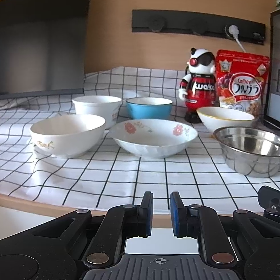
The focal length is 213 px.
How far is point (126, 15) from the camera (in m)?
0.67
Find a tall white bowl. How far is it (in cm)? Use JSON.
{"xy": [97, 108], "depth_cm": 54.1}
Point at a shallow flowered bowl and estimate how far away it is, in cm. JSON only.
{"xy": [154, 138], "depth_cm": 51.8}
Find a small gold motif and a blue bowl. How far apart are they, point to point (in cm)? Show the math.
Small gold motif: at (44, 145), depth ~ 35.2 cm
Blue bowl: at (149, 108), depth ~ 57.4 cm
Difference across the image ~ 21.1 cm
Depth difference = 57.4 - 35.2 = 22.2 cm
Total distance = sqrt(difference across the image**2 + depth difference**2) = sqrt(21.1**2 + 22.2**2) = 30.6 cm
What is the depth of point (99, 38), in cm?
69.6
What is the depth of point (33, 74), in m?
0.61
